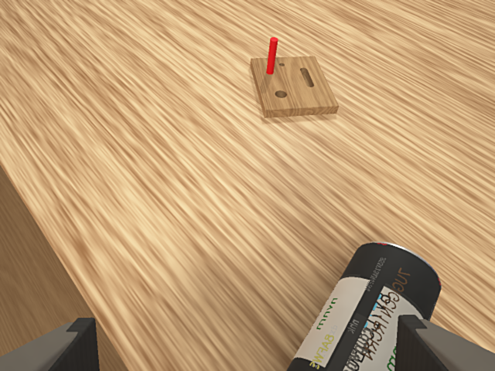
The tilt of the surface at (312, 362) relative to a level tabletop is 47 degrees.
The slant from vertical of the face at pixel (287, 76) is 90 degrees.
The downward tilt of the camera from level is 53 degrees.
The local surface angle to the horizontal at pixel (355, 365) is 7 degrees.
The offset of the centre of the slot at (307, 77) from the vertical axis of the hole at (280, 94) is 4 centimetres.
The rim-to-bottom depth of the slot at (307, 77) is 1 centimetre.
